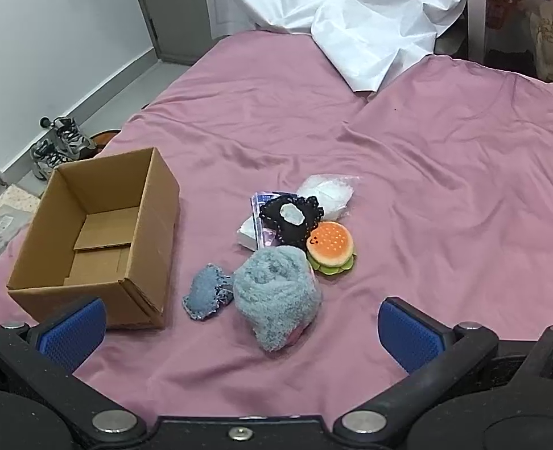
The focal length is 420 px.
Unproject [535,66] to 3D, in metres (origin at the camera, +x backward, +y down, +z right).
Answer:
(-0.934, -0.405, 0.707)

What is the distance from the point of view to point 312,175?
507 millimetres

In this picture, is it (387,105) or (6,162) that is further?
(6,162)

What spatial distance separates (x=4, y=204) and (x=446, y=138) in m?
1.395

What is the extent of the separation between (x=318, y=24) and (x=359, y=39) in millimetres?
89

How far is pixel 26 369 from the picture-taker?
6.6 centimetres

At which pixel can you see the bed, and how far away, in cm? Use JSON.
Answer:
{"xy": [456, 220], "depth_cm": 44.5}

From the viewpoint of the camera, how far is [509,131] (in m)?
0.532

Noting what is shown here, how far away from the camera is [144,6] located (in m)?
1.620

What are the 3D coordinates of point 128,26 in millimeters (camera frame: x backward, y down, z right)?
(-1605, -849, -627)

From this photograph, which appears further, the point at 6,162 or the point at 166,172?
the point at 6,162

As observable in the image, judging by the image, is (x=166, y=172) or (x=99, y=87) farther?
(x=99, y=87)

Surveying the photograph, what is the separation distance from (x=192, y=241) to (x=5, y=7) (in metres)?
1.272

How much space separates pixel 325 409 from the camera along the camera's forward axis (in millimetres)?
348

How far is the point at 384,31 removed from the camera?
764 mm

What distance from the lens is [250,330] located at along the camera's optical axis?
410mm

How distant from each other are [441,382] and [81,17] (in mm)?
1749

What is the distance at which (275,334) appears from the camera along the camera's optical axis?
36.6 centimetres
